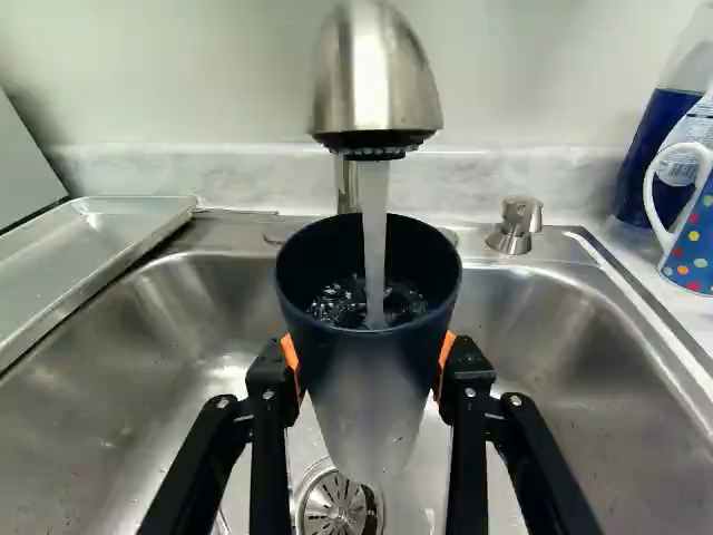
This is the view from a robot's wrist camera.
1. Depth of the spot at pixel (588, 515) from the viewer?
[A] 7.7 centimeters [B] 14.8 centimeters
A
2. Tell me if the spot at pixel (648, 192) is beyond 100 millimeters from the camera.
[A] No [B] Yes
B
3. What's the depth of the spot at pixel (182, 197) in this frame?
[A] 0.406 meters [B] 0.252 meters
A
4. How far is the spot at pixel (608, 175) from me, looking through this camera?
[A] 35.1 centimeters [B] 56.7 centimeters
A
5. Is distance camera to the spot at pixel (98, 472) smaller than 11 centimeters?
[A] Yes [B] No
B
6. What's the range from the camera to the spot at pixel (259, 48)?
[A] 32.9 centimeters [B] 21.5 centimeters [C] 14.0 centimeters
A
